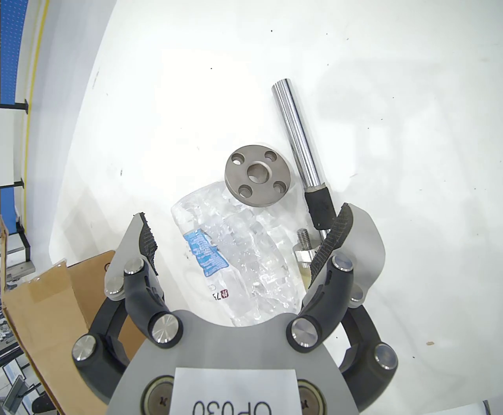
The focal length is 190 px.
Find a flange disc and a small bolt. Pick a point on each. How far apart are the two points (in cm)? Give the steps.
Flange disc: at (257, 178), depth: about 15.8 cm
Small bolt: at (305, 247), depth: about 16.0 cm
Offset in the image plane: about 7.2 cm
Depth offset = 16.0 - 15.8 = 0.2 cm
Straight-line distance = sqrt(offset in the image plane^2 + depth offset^2) = sqrt(7.2^2 + 0.2^2) = 7.2 cm
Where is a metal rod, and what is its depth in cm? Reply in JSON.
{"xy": [297, 137], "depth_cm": 14.6}
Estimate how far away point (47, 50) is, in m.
1.548
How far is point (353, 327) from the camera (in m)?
0.069
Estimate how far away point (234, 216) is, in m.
0.193
